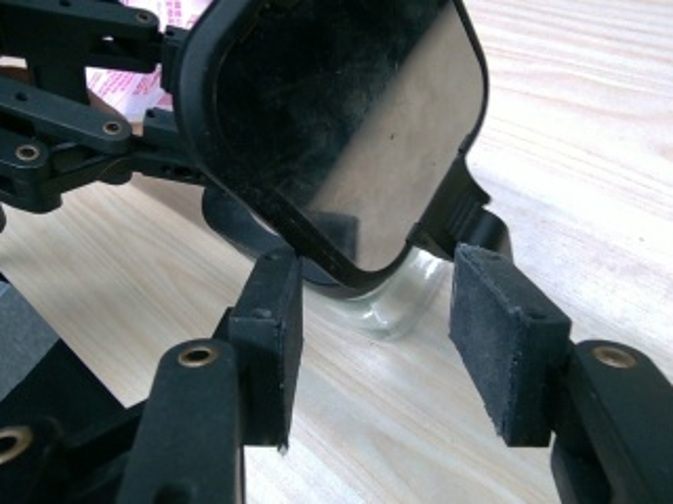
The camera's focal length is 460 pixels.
Q1. Does the spot at pixel (59, 452) appear deeper in the image than the spot at pixel (135, 246)?
A1. No

Q2. When you look at this picture and think about how far things are from the camera, which would you say is nearer, the spot at pixel (274, 143) or the spot at pixel (196, 198)?
A2. The spot at pixel (274, 143)

Q3. What's the straight distance from the spot at pixel (274, 143) over to the spot at pixel (135, 246)? Use m.
A3. Around 0.204 meters

Q4. how far away is the spot at pixel (646, 217) from the camera in this shot
Use m.
A4. Around 0.196 meters

Q5. If I'm looking through this camera, how far away is the spot at pixel (80, 112)? Use m.
A5. Around 0.127 meters

